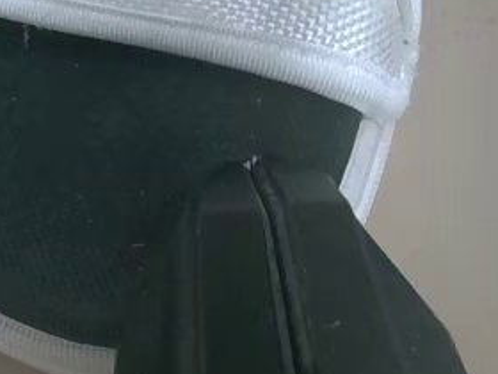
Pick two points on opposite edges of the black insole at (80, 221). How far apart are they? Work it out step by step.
Actual span ≈ 4.2 cm
Edges: (52, 333), (125, 45)
Span in the image = √((125 − 52)² + (333 − 45)²) = 297 px
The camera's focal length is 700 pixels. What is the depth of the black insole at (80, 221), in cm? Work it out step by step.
Distance from the camera = focal length × actual span ÷ span in the image = 700 × 4.2 ÷ 297 = 9.9 cm
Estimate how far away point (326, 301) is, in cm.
6.2
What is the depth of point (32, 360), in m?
0.103
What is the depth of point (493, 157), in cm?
11.8
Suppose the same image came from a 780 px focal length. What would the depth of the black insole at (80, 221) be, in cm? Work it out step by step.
Distance from the camera = focal length × actual span ÷ span in the image = 780 × 4.2 ÷ 297 = 11.0 cm
